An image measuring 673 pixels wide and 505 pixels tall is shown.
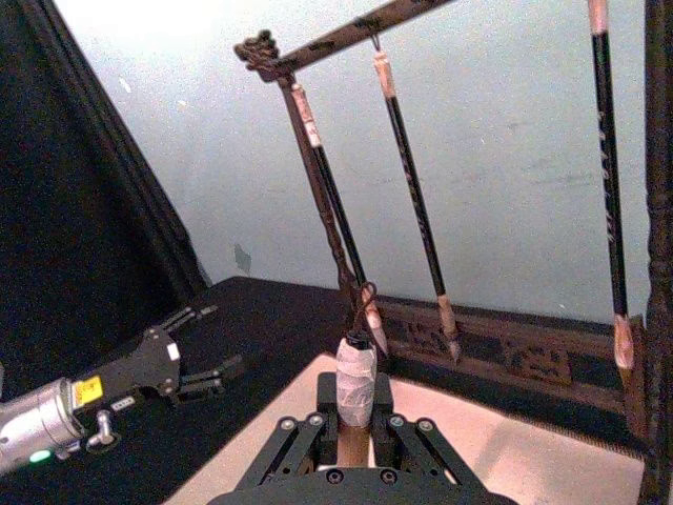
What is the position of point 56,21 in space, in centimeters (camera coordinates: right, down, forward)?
(-56.6, -47.2, 83.6)

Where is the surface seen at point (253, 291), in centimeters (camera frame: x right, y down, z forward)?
(-16.0, 7.8, 82.6)

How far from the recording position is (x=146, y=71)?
75.5cm

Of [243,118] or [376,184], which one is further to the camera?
[243,118]

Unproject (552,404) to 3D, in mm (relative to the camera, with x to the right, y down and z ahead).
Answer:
(191, 133, 360)

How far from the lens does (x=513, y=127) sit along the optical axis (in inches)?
15.61

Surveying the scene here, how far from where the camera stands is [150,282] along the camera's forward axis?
98.0cm

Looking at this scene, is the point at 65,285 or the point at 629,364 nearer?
the point at 629,364

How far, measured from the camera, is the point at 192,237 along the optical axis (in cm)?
98.5

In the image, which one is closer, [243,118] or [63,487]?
[63,487]

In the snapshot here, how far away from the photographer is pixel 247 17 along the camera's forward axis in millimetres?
541

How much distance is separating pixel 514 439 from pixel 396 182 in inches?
12.24

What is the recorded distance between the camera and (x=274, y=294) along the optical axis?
2.561 ft

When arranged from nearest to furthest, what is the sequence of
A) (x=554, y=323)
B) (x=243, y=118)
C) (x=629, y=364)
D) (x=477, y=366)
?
(x=629, y=364)
(x=477, y=366)
(x=554, y=323)
(x=243, y=118)

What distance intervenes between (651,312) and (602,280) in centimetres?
20.0

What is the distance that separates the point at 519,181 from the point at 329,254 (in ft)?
1.099

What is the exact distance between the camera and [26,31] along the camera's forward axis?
32.47 inches

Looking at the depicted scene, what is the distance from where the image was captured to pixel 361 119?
1.665 feet

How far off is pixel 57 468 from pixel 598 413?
612 mm

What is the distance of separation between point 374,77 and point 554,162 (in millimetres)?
213

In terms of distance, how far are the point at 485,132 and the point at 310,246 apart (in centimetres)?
36.6

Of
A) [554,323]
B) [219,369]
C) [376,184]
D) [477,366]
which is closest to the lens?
[477,366]

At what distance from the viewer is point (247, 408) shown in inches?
19.66
